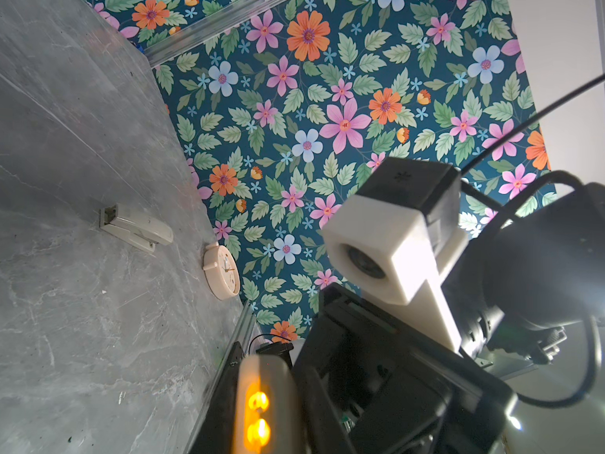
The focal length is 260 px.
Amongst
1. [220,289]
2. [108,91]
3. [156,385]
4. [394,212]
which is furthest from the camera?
[220,289]

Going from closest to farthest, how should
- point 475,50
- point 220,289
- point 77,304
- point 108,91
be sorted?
1. point 77,304
2. point 108,91
3. point 220,289
4. point 475,50

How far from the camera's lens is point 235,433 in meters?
0.06

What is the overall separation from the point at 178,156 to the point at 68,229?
1.401 ft

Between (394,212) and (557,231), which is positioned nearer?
(394,212)

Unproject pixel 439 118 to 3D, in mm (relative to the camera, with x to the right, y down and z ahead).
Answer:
(369, -278, 775)

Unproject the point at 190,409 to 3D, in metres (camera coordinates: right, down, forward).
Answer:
(-0.173, 0.262, 0.380)

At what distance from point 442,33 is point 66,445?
102.0 cm

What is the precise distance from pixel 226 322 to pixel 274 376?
0.59 m

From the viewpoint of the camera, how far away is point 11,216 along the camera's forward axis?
8.57 inches

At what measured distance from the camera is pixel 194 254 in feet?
1.87

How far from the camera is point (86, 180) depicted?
12.74 inches

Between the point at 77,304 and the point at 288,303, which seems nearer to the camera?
the point at 77,304

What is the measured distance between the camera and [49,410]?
0.651 feet

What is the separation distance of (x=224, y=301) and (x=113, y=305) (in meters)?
0.35

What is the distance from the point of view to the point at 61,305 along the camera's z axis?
237 mm

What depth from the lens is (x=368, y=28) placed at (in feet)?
2.43

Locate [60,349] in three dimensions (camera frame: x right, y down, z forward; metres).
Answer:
(-0.230, 0.109, 0.223)

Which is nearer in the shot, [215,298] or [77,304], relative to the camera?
[77,304]

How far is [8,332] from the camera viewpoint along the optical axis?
18.7 cm

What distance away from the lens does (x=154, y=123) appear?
0.59 m

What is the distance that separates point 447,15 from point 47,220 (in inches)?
37.51

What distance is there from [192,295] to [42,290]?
0.942 feet
